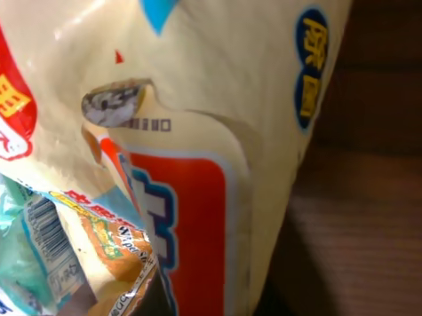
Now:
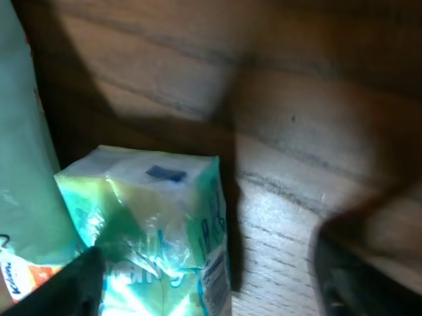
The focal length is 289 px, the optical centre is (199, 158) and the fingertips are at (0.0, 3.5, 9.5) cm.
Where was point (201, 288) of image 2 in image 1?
[26, 227]
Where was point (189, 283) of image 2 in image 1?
[15, 226]
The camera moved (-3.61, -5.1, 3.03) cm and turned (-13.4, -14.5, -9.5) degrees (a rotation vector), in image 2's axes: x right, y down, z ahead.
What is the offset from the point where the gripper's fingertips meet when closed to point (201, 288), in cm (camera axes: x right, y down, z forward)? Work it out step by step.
Match in image 1: (26, 227)
Lens distortion: small
Without the rotation = (26, 227) rotated by (13.4, 14.5, 9.5) degrees = (113, 134)
Shift in y = 134 - 288 = -154 px
Pixels from centre = 134 - 158 = -24 px
Depth = (focal length · move down - pixels from centre · move ahead) / shift = (289 · (-5.1) - (-24) · 3.03) / (-154) = (-1473.9 - (-72.72)) / (-154) = -1401.18 / (-154) = 9.1 cm
Right of the camera = (x - centre x) · depth / focal length = (201 - 199) · 9.1 / 289 = 0.1 cm
Down from the camera = (y - centre y) · depth / focal length = (288 - 158) · 9.1 / 289 = 4.1 cm
Offset = (right, down, depth) - fingertips = (0.1, 4.1, 9.1) - (0.0, 3.5, 9.5) = (0.1, 0.6, -0.4) cm
Would closing now pinch that exact spot? yes
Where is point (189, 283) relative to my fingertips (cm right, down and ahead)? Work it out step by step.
Match in image 1: (15, 226)
Lens distortion: small
Without the rotation = (15, 226) rotated by (13.4, 14.5, 9.5) degrees = (105, 132)
Shift in y = 132 - 283 = -151 px
Pixels from centre = 132 - 158 = -26 px
Depth = (focal length · move down - pixels from centre · move ahead) / shift = (289 · (-5.1) - (-26) · 3.03) / (-151) = (-1473.9 - (-78.78)) / (-151) = -1395.12 / (-151) = 9.2 cm
Right of the camera = (x - centre x) · depth / focal length = (189 - 199) · 9.2 / 289 = -0.3 cm
Down from the camera = (y - centre y) · depth / focal length = (283 - 158) · 9.2 / 289 = 4.0 cm
Offset = (right, down, depth) - fingertips = (-0.3, 4.0, 9.2) - (0.0, 3.5, 9.5) = (-0.3, 0.5, -0.3) cm
Would closing now pinch that exact spot? yes
